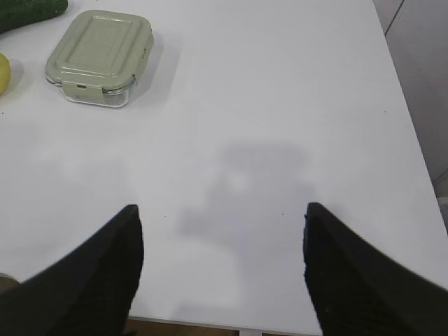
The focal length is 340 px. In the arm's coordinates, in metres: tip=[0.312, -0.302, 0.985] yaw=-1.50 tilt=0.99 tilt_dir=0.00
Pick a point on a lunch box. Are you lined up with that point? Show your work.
Lunch box: pixel (100, 57)
Spot straight below the gripper: (193, 317)
Offset right in the picture: about -0.119 m
Offset up in the picture: about 0.275 m
Picture right, in the arm's axes = (cos(yaw), sin(yaw)) = (cos(-1.50), sin(-1.50)) = (0.071, -0.997)
Picture up, in the arm's axes = (-sin(yaw), cos(yaw)) = (0.997, 0.071)
Move = offset right * picture right + offset up * picture up = -0.119 * (0.071, -0.997) + 0.275 * (0.997, 0.071) = (0.266, 0.138) m
New position = tip + move = (0.312, -0.302) + (0.266, 0.138) = (0.578, -0.164) m
Distance to move = sqrt(0.266^2 + 0.138^2) = 0.300 m
Lined up (within 0.02 m)? 0.300 >= 0.02, so no
